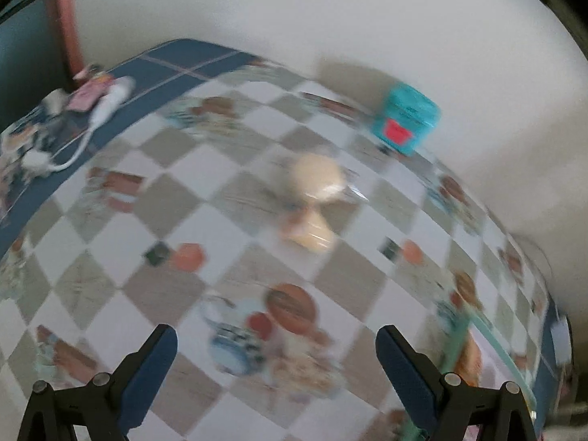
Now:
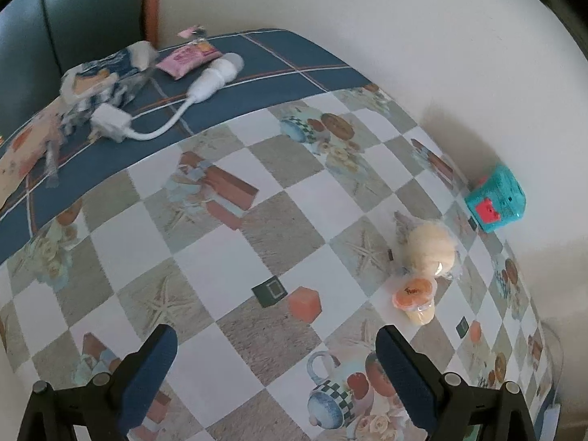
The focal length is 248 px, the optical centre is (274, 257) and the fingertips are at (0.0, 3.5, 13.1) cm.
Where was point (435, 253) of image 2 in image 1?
[310, 176]
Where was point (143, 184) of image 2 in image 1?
[64, 202]
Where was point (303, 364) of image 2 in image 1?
[195, 311]
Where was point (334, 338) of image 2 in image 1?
[222, 281]
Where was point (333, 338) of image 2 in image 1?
[221, 282]
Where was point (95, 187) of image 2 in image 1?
[33, 215]
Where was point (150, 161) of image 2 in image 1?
[68, 183]
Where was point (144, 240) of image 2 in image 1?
[67, 241]
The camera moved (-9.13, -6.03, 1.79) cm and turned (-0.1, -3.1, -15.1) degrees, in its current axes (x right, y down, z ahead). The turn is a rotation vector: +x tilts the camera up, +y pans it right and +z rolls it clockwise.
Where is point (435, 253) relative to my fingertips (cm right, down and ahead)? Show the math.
Same point in image 1: (310, 176)
Lens distortion: too large to triangulate
Depth by eye ≈ 20.8 cm
Right of the camera ≈ 15.9 cm
Down from the camera ≈ -0.4 cm
From the fingertips = (right, down, depth) − fingertips = (15.9, -0.4, 20.8) − (0.0, 3.5, 13.1) = (15.9, -3.9, 7.7) cm
Would closing now pinch that exact spot? no
